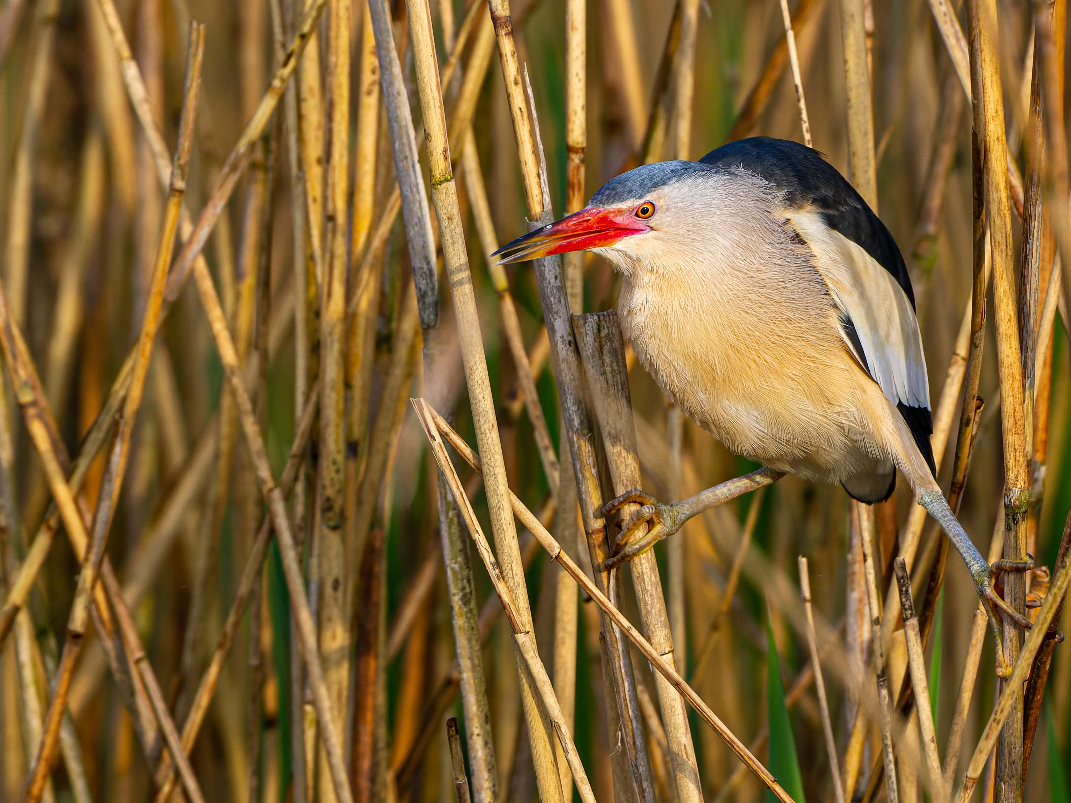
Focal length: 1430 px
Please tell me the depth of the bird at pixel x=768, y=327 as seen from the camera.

60cm

